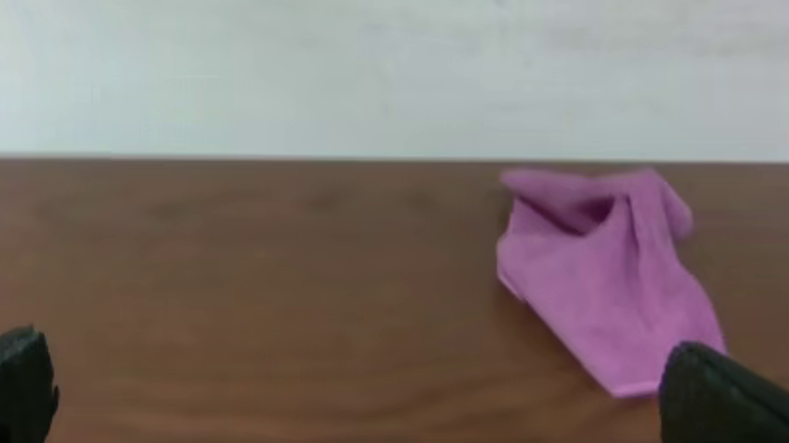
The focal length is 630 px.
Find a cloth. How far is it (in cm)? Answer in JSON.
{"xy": [592, 267], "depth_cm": 41.2}
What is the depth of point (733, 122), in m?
0.659
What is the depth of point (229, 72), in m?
0.634
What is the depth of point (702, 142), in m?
0.666
